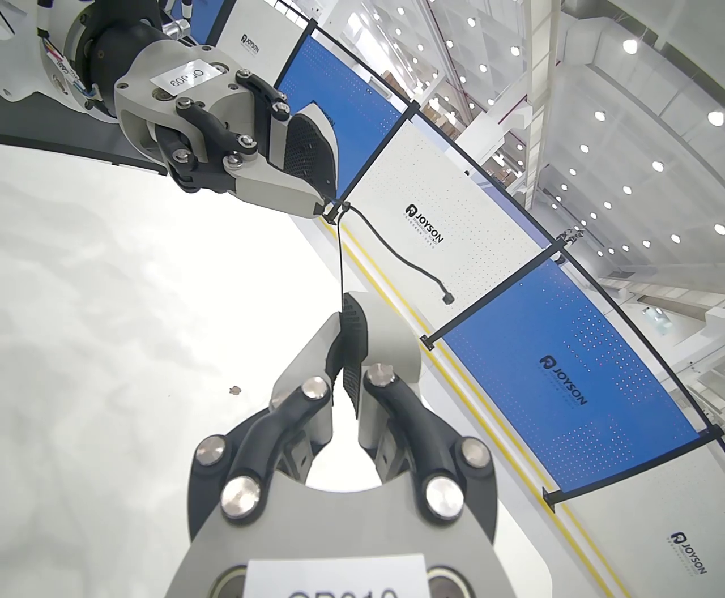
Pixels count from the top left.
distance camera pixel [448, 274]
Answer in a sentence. The camera is 1.86 m from pixel [448, 274].
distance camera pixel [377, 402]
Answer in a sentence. The camera is 0.08 m from pixel [377, 402].
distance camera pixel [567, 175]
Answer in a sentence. The camera is 5.86 m from pixel [567, 175].
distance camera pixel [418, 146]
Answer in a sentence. The camera is 1.78 m from pixel [418, 146].
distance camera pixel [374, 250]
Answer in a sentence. The camera is 2.09 m from pixel [374, 250].
